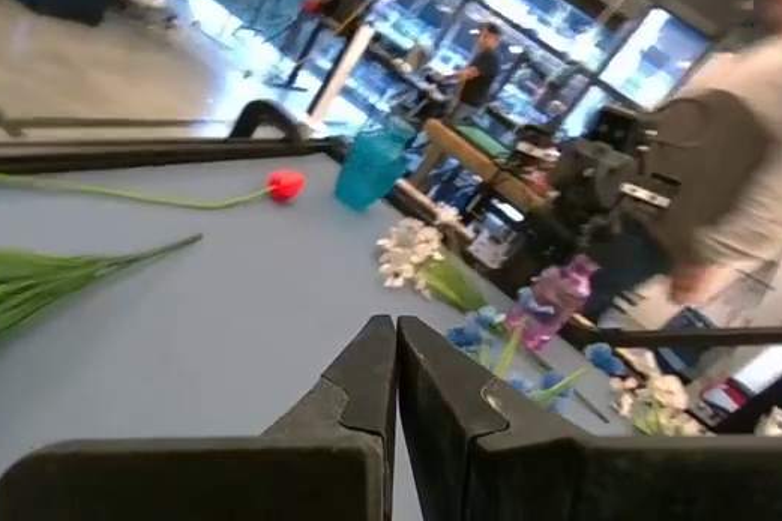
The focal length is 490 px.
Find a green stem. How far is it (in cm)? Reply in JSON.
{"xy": [26, 182], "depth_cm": 34.5}
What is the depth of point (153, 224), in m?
0.391
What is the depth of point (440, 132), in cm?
200.9
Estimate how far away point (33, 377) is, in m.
0.237
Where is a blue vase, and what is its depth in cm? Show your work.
Pixel: (372, 167)
Edge pixels: (349, 150), (402, 177)
Span in the image = sqrt((402 - 349)^2 + (177 - 150)^2) = 59 px
True span ≈ 8.0 cm
Distance from the camera = focal length * true span / span in the image = 490 * 8.0 / 59 = 66.4 cm
